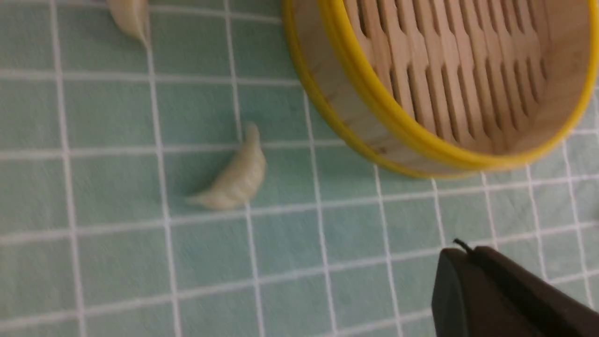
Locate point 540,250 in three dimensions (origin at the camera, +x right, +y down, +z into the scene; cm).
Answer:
(20.8, 6.7, 37.1)

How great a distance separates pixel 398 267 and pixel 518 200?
0.458 ft

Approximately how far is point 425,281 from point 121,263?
8.31 inches

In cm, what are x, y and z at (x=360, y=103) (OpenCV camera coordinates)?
(3.5, -4.3, 25.5)

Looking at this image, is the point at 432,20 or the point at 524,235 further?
the point at 524,235

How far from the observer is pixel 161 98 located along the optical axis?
0.840ft

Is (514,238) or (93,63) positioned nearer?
(93,63)

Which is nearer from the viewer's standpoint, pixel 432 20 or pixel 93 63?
pixel 93 63

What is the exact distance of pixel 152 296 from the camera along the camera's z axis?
242 millimetres

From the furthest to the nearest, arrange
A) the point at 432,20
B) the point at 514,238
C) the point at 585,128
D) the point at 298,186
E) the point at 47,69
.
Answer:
the point at 585,128, the point at 514,238, the point at 432,20, the point at 298,186, the point at 47,69

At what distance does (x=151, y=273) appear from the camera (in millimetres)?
243

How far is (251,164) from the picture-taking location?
0.864 ft

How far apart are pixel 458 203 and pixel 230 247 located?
189 mm

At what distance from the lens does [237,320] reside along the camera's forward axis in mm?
259

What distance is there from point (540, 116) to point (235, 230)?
0.240 meters

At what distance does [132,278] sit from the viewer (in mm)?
239

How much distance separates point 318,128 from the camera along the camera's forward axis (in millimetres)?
296

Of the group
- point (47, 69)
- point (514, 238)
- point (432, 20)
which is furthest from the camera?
point (514, 238)

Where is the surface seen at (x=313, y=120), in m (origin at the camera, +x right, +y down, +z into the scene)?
(0.008, -0.037, 0.295)

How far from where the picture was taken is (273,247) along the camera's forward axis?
27.3 cm

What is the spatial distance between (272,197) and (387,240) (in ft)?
0.305

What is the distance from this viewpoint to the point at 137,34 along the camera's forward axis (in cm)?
25.3

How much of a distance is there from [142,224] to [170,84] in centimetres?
8.6
